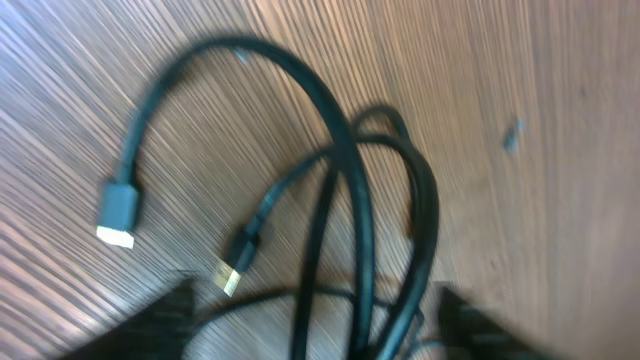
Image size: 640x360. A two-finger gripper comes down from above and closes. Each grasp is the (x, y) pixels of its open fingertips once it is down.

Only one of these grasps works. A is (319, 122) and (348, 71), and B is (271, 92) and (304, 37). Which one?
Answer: B

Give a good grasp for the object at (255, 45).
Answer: [[268, 98], [303, 28]]

